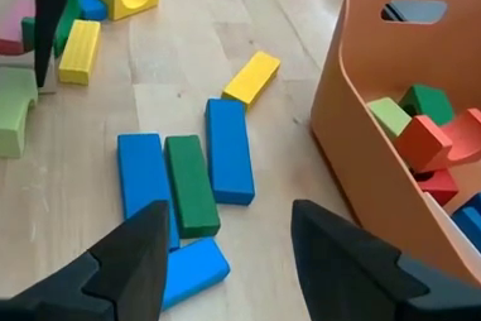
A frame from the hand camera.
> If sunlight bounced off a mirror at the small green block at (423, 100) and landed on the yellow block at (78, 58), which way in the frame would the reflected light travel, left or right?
left
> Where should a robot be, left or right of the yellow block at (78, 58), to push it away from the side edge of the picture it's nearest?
left
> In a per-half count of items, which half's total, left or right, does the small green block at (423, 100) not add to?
left
